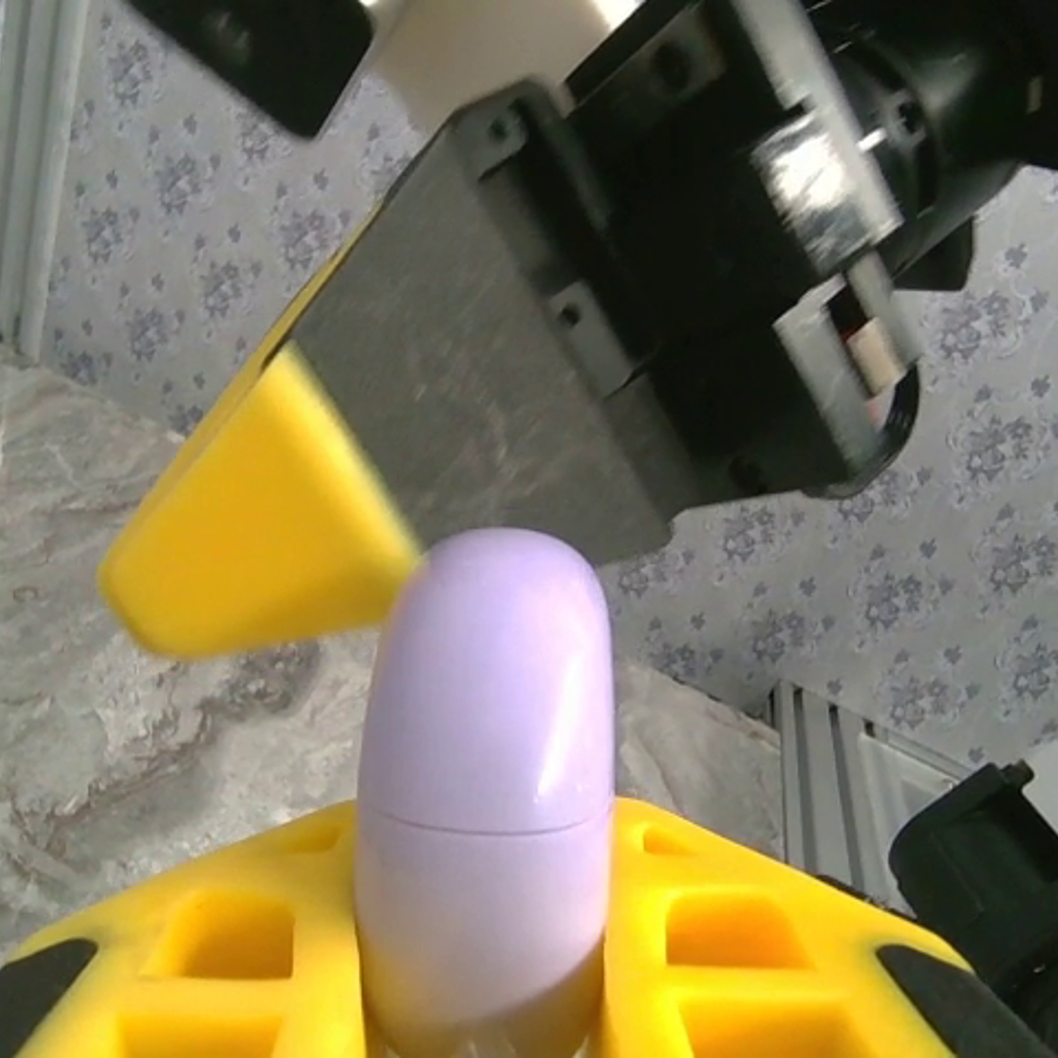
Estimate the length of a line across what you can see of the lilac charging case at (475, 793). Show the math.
Actual size: about 2.1 cm
Opposite edges: (358, 793), (613, 793)
Apparent size = 613 - 358 = 255 px
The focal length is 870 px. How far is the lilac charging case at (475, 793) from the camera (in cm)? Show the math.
Depth = focal length * actual size / apparent size = 870 * 2.1 / 255 = 7.2 cm
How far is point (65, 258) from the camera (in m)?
0.745
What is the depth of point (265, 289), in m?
0.700
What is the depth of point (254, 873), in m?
0.074
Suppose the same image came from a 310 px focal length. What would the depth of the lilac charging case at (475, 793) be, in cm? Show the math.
Depth = focal length * actual size / apparent size = 310 * 2.1 / 255 = 2.6 cm
